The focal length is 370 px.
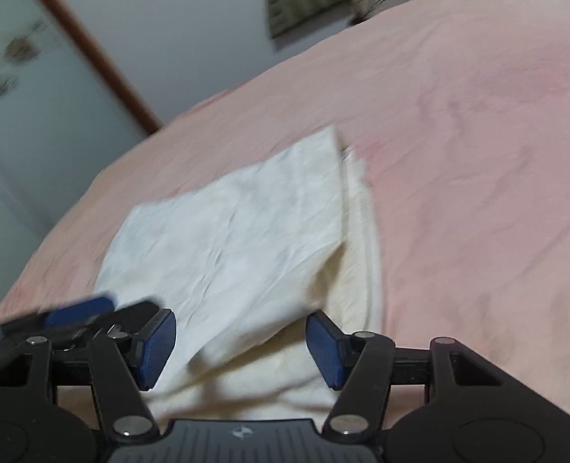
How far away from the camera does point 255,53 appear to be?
1438mm

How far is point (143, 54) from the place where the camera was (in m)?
1.490

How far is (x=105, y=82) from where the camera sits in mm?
1549

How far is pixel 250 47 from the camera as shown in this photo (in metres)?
1.422

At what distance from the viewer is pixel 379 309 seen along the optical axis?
0.162m

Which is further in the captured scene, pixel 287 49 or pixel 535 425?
pixel 287 49

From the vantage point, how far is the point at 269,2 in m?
1.258

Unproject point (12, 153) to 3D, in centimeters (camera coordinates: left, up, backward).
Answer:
(96.2, 28.4, -102.9)

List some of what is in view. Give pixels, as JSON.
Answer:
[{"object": "pants", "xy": [245, 246]}]

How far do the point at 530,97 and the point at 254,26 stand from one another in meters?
1.397

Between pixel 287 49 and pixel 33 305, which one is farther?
pixel 287 49

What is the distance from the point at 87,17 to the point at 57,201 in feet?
3.136

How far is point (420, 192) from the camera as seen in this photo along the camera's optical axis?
0.705 ft

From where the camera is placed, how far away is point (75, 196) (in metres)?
1.253

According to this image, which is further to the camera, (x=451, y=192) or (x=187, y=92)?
(x=187, y=92)

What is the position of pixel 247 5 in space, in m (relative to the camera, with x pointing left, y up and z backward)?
(0.131, 0.924, -1.300)

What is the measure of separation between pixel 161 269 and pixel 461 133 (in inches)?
9.76

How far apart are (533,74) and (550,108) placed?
0.061 m
